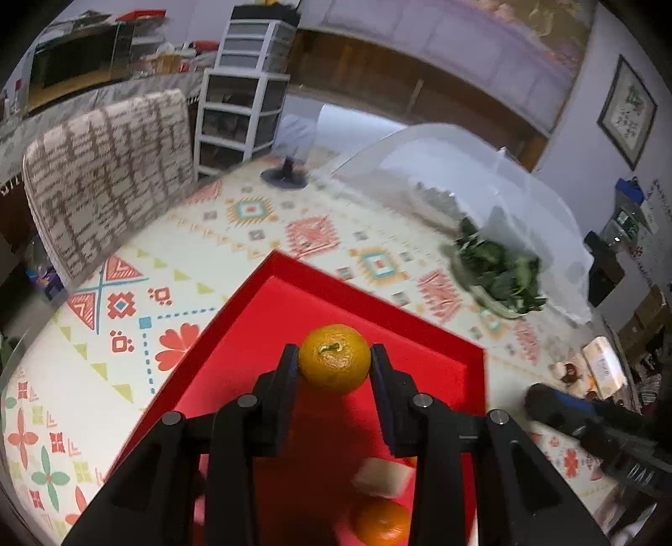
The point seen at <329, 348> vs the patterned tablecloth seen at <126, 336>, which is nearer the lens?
The point seen at <329, 348>.

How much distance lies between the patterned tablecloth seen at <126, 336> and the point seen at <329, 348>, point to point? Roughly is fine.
18 cm.

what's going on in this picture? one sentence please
a black gripper is holding a small orange citrus fruit over a red tray on a table with a colorful patterned tablecloth, with some leafy greens and a white drawer unit further back.

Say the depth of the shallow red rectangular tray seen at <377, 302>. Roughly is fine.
23 cm.

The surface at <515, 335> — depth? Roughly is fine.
31 cm.

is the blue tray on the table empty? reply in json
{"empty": false, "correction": "the tray is red, not blue"}

